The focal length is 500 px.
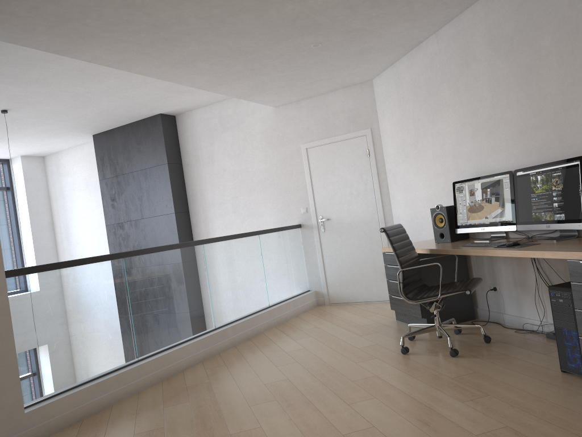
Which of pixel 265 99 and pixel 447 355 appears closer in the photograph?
pixel 447 355

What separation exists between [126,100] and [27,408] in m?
4.28

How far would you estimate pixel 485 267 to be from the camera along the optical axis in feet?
14.8

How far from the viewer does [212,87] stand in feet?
17.9

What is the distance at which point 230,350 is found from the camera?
15.9 ft

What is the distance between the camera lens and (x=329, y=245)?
21.4ft

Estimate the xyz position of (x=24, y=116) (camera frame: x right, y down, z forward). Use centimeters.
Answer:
(-345, -132, 652)

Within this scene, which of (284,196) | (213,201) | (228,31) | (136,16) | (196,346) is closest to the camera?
(136,16)

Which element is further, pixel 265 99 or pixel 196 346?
pixel 265 99

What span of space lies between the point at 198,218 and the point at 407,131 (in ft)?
11.5

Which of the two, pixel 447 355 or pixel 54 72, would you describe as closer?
pixel 447 355

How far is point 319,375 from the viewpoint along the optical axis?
368cm

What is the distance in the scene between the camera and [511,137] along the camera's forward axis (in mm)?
3959

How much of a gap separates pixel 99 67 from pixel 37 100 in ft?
4.27

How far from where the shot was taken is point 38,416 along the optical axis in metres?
3.23

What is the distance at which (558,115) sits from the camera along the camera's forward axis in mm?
3482

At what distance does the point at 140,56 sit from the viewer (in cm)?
422

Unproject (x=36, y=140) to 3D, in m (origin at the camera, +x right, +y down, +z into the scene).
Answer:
(-4.02, -1.23, 7.96)

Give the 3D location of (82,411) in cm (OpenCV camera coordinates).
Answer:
(-144, 134, 349)

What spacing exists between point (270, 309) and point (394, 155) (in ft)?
7.47

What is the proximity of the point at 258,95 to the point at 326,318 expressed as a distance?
2.75m

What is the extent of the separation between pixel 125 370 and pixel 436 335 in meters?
2.56

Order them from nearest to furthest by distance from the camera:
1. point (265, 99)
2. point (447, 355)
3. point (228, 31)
point (447, 355)
point (228, 31)
point (265, 99)
